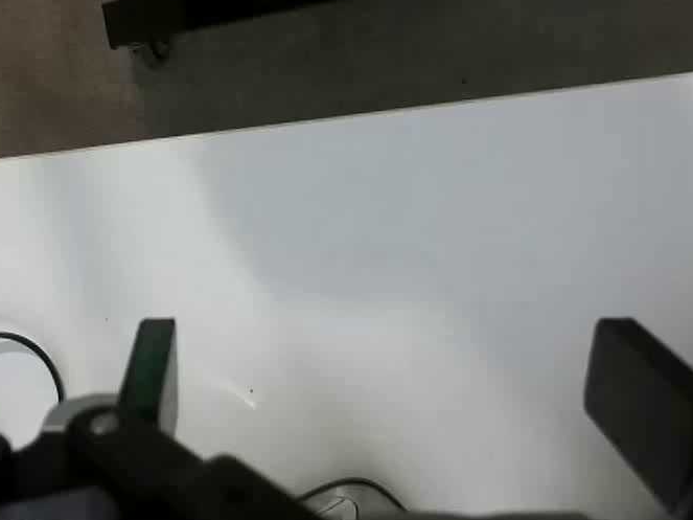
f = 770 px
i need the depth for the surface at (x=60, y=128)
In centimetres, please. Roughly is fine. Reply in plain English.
Looking through the camera, the surface at (x=60, y=128) is about 131 centimetres away.
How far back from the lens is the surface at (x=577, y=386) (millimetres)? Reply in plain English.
In camera coordinates, the surface at (x=577, y=386) has a depth of 600 millimetres.
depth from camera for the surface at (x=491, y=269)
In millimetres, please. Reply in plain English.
The z-distance from the camera to the surface at (x=491, y=269) is 589 millimetres.
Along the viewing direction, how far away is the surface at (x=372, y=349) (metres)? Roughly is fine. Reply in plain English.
The range from the camera to the surface at (x=372, y=349) is 0.60 metres.
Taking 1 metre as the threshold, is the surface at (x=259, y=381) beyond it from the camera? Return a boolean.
false
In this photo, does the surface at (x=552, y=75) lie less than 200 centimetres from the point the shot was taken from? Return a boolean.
true
